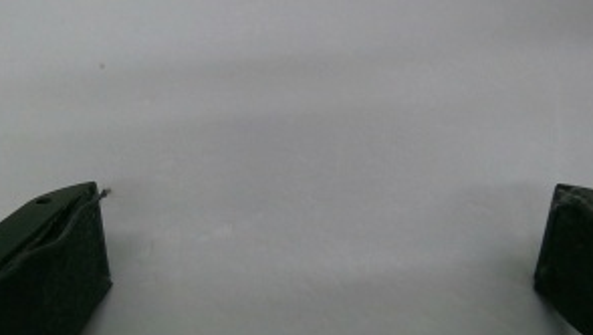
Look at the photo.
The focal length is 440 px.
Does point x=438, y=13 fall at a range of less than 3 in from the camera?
No
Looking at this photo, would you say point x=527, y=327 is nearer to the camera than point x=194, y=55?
Yes
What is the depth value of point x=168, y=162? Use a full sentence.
The camera is separated from point x=168, y=162 by 4.2 in.
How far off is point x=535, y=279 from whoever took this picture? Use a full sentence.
Point x=535, y=279 lies at roughly 3.8 in from the camera.
